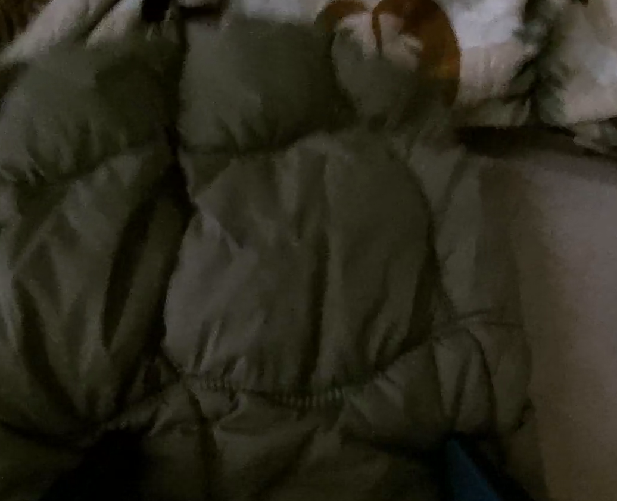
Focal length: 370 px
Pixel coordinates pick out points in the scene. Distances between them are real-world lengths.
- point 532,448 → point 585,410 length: 4.8 cm
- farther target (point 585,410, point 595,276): Point 595,276
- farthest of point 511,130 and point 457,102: Point 511,130
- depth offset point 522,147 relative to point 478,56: 9.0 cm
